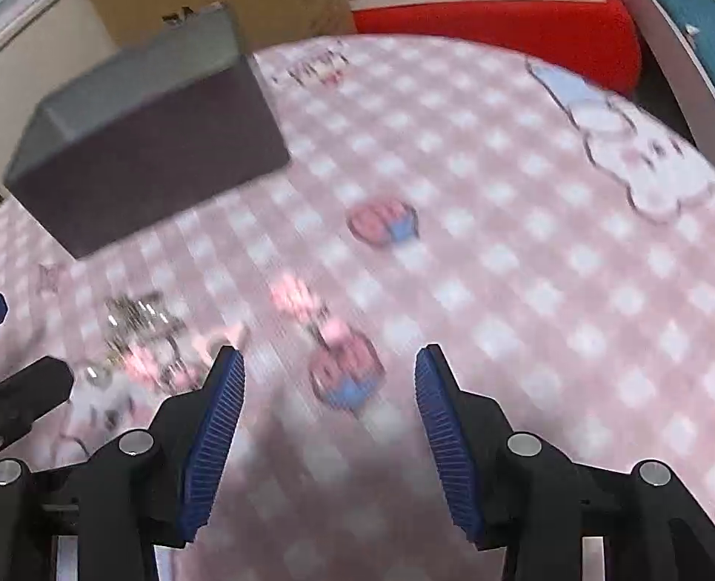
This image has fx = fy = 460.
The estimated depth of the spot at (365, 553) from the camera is 5.1 inches.
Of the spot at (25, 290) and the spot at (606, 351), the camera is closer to the spot at (606, 351).
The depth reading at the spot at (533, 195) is 7.3 inches.
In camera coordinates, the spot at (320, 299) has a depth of 7.2 inches.
